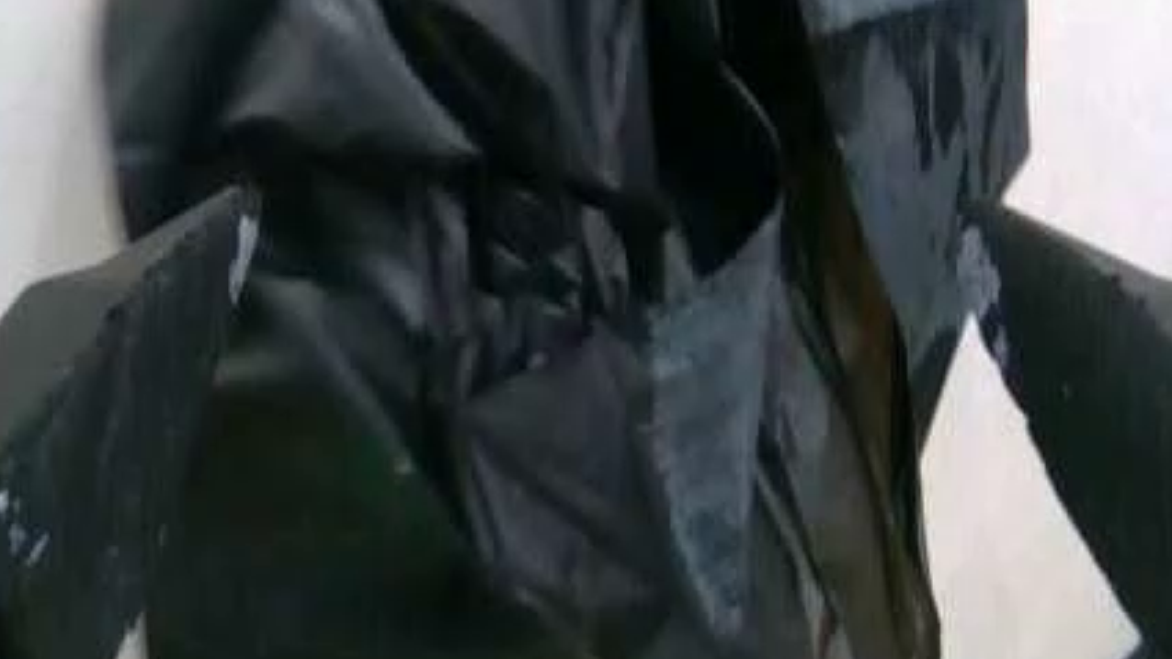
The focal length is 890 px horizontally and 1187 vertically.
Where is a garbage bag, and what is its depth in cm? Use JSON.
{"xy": [693, 503], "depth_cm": 21.1}
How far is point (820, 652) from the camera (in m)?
0.26
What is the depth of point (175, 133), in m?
0.24
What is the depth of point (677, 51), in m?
0.26
